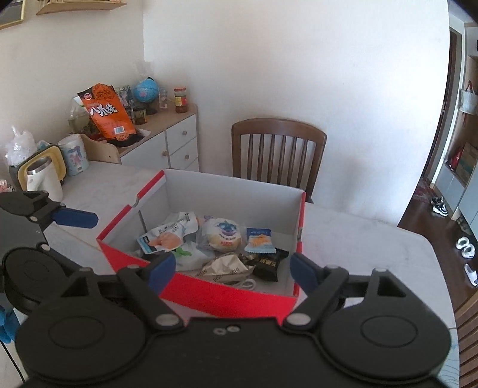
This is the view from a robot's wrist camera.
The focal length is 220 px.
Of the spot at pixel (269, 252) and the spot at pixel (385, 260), the spot at pixel (269, 252) is higher.
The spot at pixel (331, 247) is 0.0 centimetres above the work surface.
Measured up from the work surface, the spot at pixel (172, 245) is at 4.5 centimetres.
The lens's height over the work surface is 31.8 centimetres.
